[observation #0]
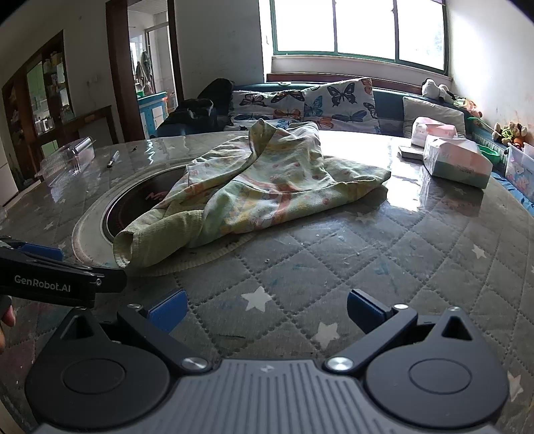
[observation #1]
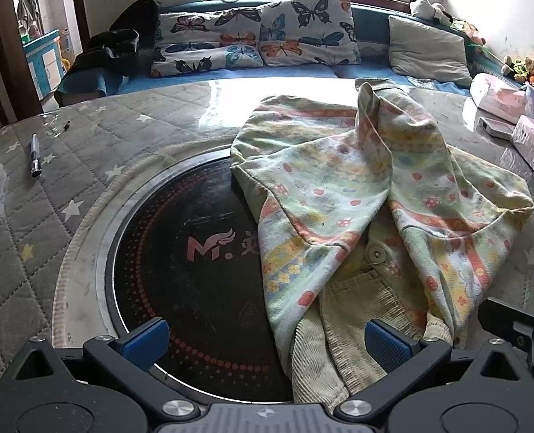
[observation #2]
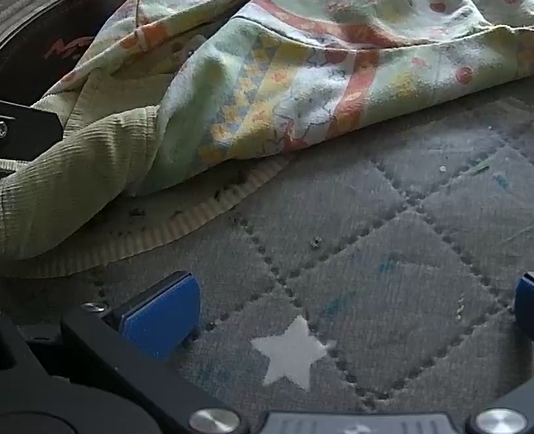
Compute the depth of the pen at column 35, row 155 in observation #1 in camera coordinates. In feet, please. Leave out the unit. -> 1
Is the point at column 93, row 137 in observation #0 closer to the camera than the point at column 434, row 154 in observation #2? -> No
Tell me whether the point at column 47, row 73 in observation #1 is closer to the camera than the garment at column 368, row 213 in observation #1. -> No
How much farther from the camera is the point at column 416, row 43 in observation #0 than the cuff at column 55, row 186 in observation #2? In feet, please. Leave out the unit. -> 5
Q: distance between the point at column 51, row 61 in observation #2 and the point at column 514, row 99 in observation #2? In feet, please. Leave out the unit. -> 1
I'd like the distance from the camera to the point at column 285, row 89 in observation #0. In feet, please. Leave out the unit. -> 6
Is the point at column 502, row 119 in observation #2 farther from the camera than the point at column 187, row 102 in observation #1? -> No
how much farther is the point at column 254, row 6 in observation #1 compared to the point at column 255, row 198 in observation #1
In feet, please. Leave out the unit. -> 4
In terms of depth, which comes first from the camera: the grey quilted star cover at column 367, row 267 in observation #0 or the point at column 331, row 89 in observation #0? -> grey quilted star cover at column 367, row 267 in observation #0
